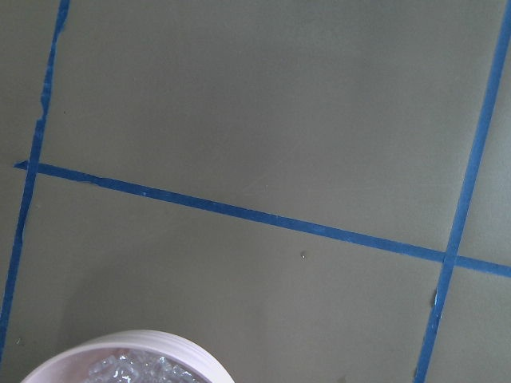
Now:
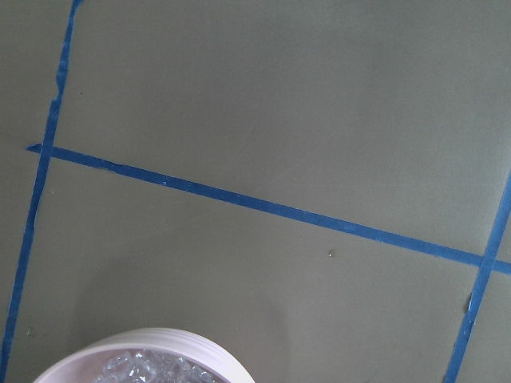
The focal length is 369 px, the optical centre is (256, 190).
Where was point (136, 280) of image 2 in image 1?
[120, 287]
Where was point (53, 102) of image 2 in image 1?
[38, 122]
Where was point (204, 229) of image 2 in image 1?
[182, 236]
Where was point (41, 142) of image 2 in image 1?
[27, 159]
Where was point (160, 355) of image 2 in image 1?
[142, 356]
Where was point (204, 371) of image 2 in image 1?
[185, 371]
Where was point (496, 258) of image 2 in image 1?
[457, 253]
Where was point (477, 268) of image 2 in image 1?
[441, 264]
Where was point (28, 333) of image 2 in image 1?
[18, 341]
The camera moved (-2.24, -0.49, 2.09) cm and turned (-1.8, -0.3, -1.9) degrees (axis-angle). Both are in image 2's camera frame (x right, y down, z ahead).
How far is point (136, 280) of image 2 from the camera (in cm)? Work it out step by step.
In image 1: (120, 287)
Lens distortion: small
Without the rotation = (120, 287) rotated by (1.8, 0.3, 1.9) degrees = (120, 270)
Shift in x = 120 − 136 = -16 px
Pixels from centre = 120 − 256 = -136 px
Depth = (focal length × move right − pixels from centre × move ahead) ÷ shift = (369 × (-2.24) − (-136) × 2.09) ÷ (-16) = (-826.56 − (-284.24)) ÷ (-16) = -542.32 ÷ (-16) = 33.9 cm
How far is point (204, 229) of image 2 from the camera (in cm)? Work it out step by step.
In image 1: (182, 236)
Lens distortion: small
Without the rotation = (182, 236) rotated by (1.8, 0.3, 1.9) degrees = (183, 222)
Shift in x = 183 − 204 = -21 px
Pixels from centre = 183 − 256 = -73 px
Depth = (focal length × move right − pixels from centre × move ahead) ÷ shift = (369 × (-2.24) − (-73) × 2.09) ÷ (-21) = (-826.56 − (-152.57)) ÷ (-21) = -673.99 ÷ (-21) = 32.1 cm
